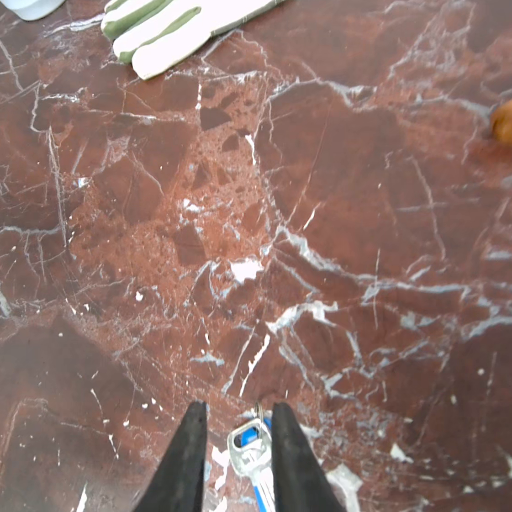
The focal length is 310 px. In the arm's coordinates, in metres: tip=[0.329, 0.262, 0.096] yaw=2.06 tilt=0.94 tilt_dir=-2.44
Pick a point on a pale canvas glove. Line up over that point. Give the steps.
Pale canvas glove: at (177, 4)
Going straight down, the gripper lands at: (279, 408)
Error right in the picture ≈ -0.079 m
Error up in the picture ≈ 0.330 m
Picture right, in the arm's axes = (cos(yaw), sin(yaw)) = (cos(2.06), sin(2.06)) = (-0.470, 0.883)
Picture up, in the arm's axes = (-sin(yaw), cos(yaw)) = (-0.883, -0.470)
Move = error right × picture right + error up × picture up = -0.079 × (-0.470, 0.883) + 0.330 × (-0.883, -0.470) = (-0.254, -0.225) m
New position = tip + move = (0.329, 0.262) + (-0.254, -0.225) = (0.075, 0.037) m
Length of the move = √((-0.254)² + (-0.225)²) = 0.339 m
Lined up before the move (within 0.02 m)? 0.339 ≥ 0.02, so no
